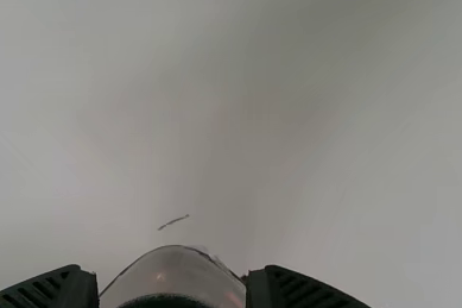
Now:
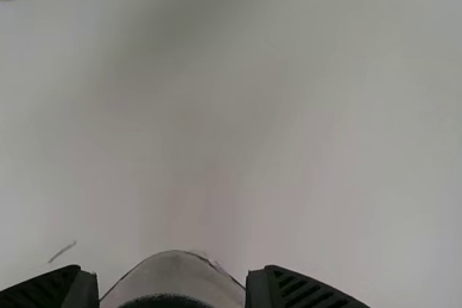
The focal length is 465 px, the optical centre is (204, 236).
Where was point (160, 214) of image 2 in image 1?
[279, 210]
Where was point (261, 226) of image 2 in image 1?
[378, 244]
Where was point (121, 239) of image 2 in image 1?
[236, 226]
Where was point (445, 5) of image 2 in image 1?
out of view
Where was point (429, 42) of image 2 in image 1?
out of view
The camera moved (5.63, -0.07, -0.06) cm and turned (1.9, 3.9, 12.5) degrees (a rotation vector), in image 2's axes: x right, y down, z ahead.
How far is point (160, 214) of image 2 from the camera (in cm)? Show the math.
Match in image 1: (279, 210)
Lens distortion: small
Without the rotation = (279, 210) rotated by (-1.9, -3.9, -12.5) degrees = (241, 213)
Shift in x = 241 - 160 = 81 px
Pixels from centre = 241 - 204 = 37 px
Depth = (focal length * move right - pixels from centre * move ahead) / shift = (465 * 5.63 - 37 * (-0.06)) / 81 = (2617.95 - (-2.22)) / 81 = 2620.17 / 81 = 32.3 cm
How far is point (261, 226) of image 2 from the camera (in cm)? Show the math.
Match in image 1: (378, 244)
Lens distortion: small
Without the rotation = (378, 244) rotated by (-1.9, -3.9, -12.5) degrees = (342, 225)
Shift in x = 342 - 261 = 81 px
Pixels from centre = 342 - 204 = 138 px
Depth = (focal length * move right - pixels from centre * move ahead) / shift = (465 * 5.63 - 138 * (-0.06)) / 81 = (2617.95 - (-8.28)) / 81 = 2626.23 / 81 = 32.4 cm
